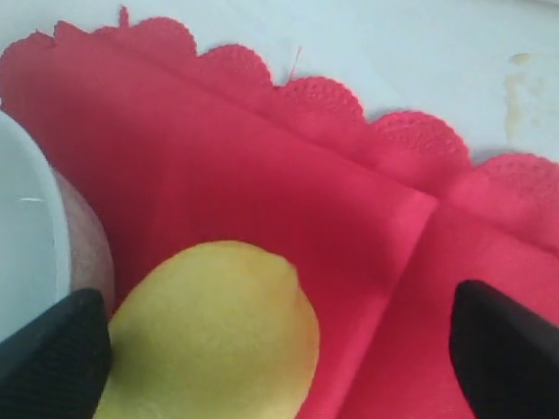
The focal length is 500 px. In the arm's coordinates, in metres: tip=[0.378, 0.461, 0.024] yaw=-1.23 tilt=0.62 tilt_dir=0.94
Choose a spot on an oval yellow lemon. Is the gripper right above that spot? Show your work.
Oval yellow lemon: at (208, 350)
Going straight down, the gripper lands at: (281, 322)
Gap right in the image ~ -0.014 m
Gap up in the image ~ -0.006 m
Image right, in the arm's axes = (cos(yaw), sin(yaw)) = (cos(-1.23), sin(-1.23)) = (0.334, -0.942)
Image up, in the arm's axes = (-sin(yaw), cos(yaw)) = (0.942, 0.334)
Move = gap right * image right + gap up * image up = -0.014 * (0.334, -0.942) + (-0.006) * (0.942, 0.334) = (-0.010, 0.011) m
New position = tip + move = (0.378, 0.461) + (-0.010, 0.011) = (0.368, 0.472) m
Length of the move = sqrt((-0.010)**2 + 0.011**2) = 0.015 m
Lined up (within 0.02 m)? 0.015 < 0.02, so yes
